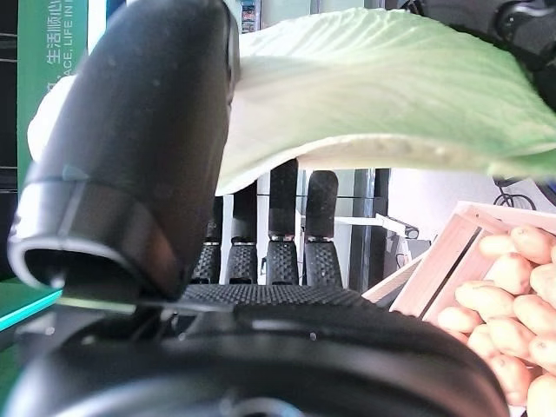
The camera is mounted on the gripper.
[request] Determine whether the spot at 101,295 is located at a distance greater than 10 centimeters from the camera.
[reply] nope
